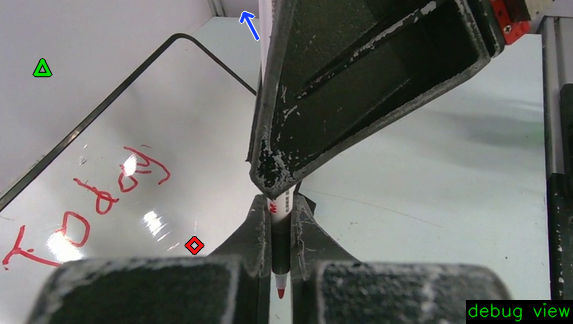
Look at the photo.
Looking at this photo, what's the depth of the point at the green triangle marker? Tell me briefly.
About 51.5 centimetres from the camera.
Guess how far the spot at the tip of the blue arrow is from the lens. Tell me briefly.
Close to 80.3 centimetres.
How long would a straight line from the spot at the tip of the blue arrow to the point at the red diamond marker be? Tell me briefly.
About 70.3 centimetres apart.
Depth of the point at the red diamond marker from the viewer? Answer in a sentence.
I'd say 26.9 centimetres.
